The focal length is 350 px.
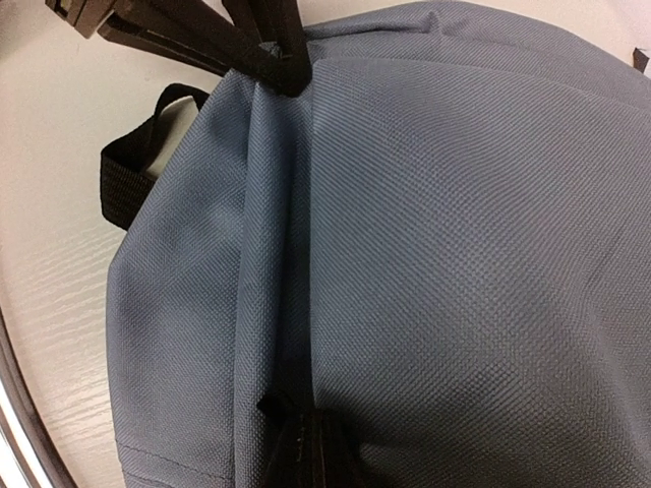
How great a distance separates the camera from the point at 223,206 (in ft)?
0.420

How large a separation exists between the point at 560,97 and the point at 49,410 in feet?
0.995

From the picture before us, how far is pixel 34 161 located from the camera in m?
0.153

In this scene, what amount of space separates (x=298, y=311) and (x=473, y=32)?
6.65 inches

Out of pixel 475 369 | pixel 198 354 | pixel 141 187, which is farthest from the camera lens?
pixel 141 187

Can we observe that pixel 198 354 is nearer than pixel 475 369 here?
No

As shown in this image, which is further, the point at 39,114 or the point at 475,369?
the point at 39,114

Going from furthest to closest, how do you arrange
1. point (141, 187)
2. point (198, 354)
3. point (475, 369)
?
1. point (141, 187)
2. point (198, 354)
3. point (475, 369)

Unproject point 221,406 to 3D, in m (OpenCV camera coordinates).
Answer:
(-0.034, 0.056, 0.109)

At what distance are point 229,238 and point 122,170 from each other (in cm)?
7.4

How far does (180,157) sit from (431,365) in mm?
115

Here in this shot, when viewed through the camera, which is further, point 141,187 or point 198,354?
point 141,187

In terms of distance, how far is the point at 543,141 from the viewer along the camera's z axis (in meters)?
0.117

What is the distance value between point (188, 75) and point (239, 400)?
170 millimetres

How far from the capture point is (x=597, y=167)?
115 millimetres

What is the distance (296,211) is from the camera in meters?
0.125

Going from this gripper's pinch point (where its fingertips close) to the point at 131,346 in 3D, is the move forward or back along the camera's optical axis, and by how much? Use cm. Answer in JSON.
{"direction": "forward", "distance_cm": 2.3}

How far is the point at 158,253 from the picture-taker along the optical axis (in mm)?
122

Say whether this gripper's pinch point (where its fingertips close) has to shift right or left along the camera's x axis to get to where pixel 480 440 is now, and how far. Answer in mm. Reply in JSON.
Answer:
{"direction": "right", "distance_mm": 46}

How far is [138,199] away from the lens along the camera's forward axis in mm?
150

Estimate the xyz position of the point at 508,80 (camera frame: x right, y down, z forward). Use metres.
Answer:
(0.083, -0.072, 0.127)

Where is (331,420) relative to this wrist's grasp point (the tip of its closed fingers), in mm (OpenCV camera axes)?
(1, -7, -13)

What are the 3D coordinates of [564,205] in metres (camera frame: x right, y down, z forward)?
(0.093, -0.015, 0.110)

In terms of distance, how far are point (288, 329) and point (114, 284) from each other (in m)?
0.069

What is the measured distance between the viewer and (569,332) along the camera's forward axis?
0.094m

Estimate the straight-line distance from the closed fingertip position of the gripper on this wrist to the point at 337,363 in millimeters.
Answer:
18

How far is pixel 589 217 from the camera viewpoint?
111 millimetres
